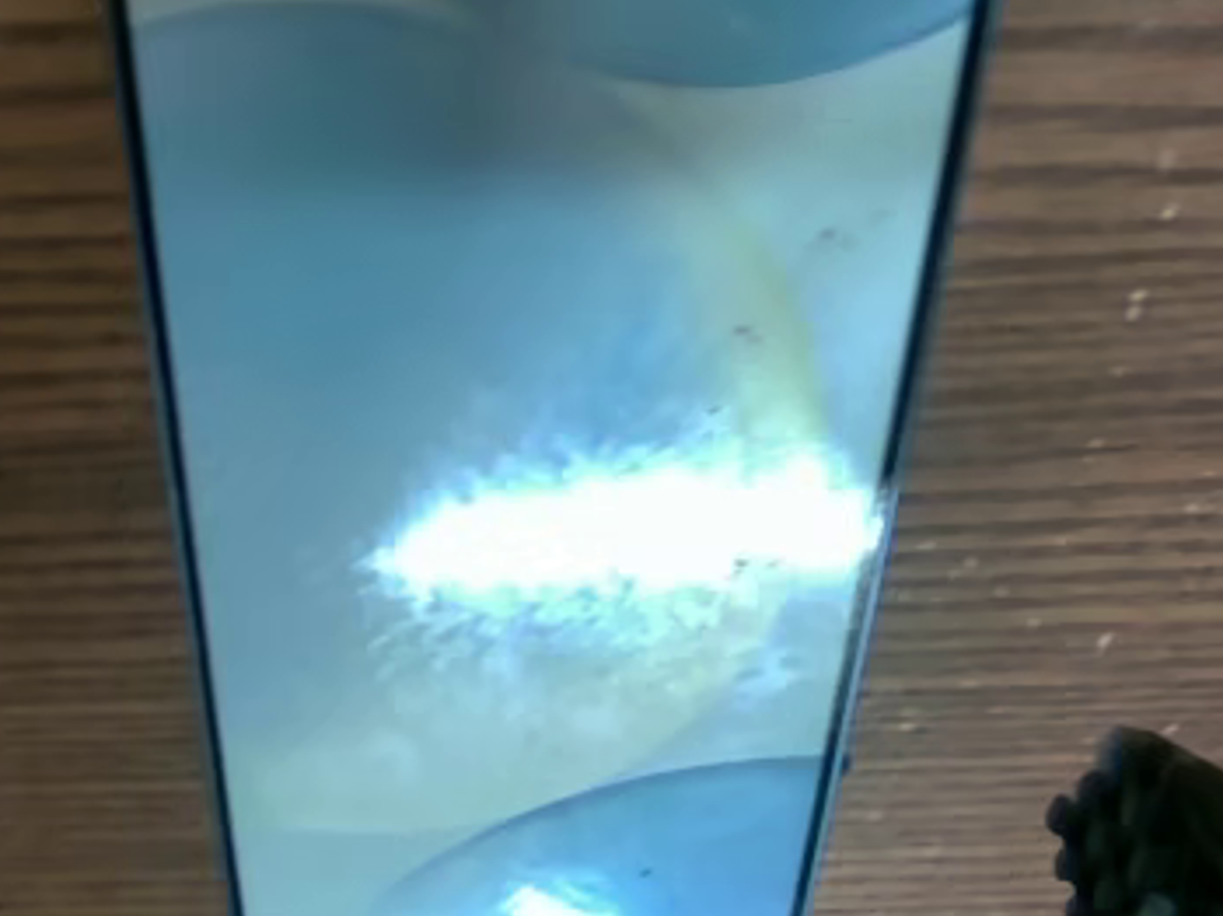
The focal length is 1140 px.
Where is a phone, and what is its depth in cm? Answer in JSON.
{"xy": [546, 40], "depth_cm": 9.7}
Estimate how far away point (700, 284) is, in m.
0.108
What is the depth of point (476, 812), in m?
0.140
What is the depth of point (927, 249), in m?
0.107
